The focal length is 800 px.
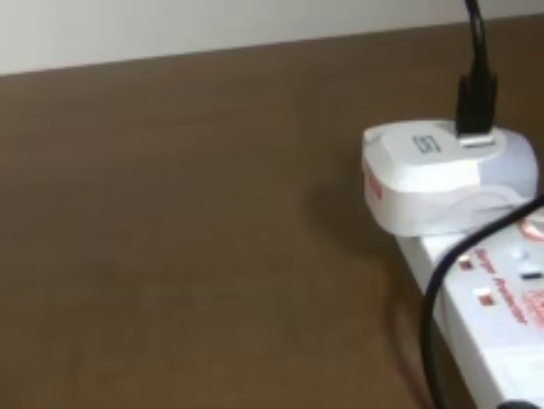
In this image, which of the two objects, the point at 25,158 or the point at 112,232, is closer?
the point at 112,232

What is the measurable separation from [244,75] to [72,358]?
0.29 m

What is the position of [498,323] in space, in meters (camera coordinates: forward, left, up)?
(0.328, -0.082, -0.044)

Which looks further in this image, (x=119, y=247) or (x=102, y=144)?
(x=102, y=144)

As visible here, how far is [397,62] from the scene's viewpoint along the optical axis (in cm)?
58.2

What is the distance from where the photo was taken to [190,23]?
0.60 meters

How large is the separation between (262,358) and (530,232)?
0.13 metres

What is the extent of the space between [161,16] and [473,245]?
325 millimetres

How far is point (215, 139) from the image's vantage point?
503mm

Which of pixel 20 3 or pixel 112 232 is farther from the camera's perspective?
pixel 20 3

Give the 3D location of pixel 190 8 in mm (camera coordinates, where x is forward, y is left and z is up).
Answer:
(596, 61, 148)

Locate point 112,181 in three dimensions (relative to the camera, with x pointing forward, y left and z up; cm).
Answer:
(46.4, 9.4, 1.3)

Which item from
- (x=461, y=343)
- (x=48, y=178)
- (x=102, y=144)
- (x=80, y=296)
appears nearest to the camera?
(x=461, y=343)

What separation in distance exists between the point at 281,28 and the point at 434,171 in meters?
0.29

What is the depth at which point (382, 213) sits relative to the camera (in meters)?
0.38

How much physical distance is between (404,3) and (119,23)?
0.22 meters

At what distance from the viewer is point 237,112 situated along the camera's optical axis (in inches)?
20.89

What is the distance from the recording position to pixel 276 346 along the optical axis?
352 mm

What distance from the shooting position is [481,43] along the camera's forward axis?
368mm

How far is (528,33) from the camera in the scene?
0.62 meters

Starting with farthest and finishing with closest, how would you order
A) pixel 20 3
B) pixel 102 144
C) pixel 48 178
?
pixel 20 3
pixel 102 144
pixel 48 178

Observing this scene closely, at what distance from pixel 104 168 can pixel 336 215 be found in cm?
14.1

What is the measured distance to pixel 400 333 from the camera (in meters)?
0.36
